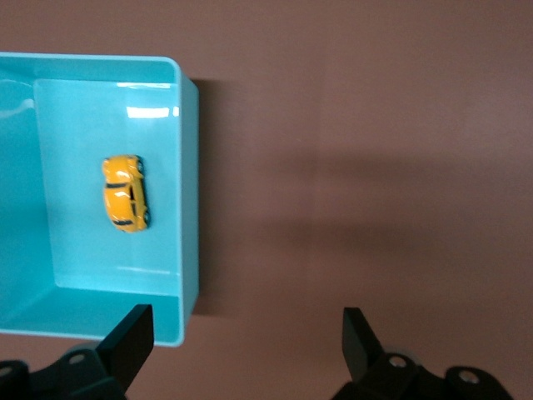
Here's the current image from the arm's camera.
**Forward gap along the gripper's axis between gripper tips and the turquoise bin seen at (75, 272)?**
Something like 31.2 cm.

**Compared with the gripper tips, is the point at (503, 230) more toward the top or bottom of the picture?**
The point at (503, 230) is closer to the top edge than the gripper tips.

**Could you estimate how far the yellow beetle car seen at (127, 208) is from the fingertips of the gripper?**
Approximately 31.0 cm.

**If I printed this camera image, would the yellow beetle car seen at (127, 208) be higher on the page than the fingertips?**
Yes.

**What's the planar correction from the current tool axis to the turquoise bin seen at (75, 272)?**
The gripper should go 28.2 cm to the left and 6.9 cm down.

